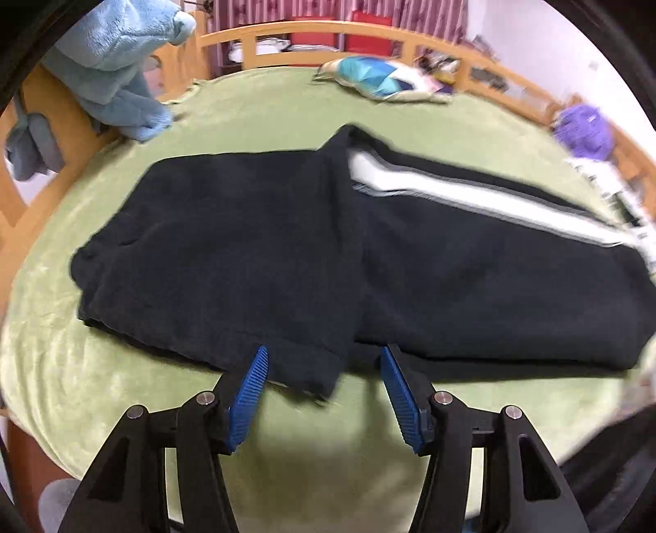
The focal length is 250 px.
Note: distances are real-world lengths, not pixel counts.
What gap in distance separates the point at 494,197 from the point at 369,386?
0.809 ft

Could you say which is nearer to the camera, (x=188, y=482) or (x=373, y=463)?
(x=188, y=482)

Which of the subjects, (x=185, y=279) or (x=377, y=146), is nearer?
(x=185, y=279)

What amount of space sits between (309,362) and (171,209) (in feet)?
0.61

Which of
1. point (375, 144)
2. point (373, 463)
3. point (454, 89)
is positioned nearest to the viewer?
point (373, 463)

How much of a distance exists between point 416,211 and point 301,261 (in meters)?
0.11

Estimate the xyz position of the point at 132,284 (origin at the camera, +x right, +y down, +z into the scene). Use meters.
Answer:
(-0.139, 0.000, 0.146)

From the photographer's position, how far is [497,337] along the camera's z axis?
0.13 meters

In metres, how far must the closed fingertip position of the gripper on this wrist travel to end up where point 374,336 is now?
0.03

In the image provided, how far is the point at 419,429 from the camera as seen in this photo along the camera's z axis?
0.212 ft

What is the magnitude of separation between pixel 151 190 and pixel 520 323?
1.178 ft

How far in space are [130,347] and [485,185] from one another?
0.38 metres

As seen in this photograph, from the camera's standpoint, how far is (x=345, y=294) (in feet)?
0.48

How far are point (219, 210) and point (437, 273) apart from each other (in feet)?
0.56

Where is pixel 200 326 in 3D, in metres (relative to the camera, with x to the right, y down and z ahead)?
(-0.074, 0.024, 0.137)

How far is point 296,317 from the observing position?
0.14 meters

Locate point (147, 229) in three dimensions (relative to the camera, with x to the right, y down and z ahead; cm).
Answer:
(-15.6, -5.0, 18.0)

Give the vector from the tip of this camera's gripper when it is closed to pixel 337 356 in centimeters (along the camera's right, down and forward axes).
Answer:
(0.7, 0.3, -0.1)

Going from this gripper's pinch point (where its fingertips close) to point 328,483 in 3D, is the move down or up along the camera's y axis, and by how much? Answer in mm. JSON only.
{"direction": "down", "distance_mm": 71}

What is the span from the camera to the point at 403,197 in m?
0.21

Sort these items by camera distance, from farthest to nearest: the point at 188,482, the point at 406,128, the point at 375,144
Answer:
1. the point at 406,128
2. the point at 375,144
3. the point at 188,482

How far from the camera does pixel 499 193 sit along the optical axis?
0.23m

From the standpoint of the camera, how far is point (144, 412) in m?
0.06

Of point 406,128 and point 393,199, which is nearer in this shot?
point 393,199

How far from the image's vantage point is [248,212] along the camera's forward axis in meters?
0.18

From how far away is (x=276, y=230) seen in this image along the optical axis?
171mm

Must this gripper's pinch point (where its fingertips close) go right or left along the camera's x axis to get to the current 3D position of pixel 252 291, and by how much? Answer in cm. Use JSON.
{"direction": "left", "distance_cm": 4.2}
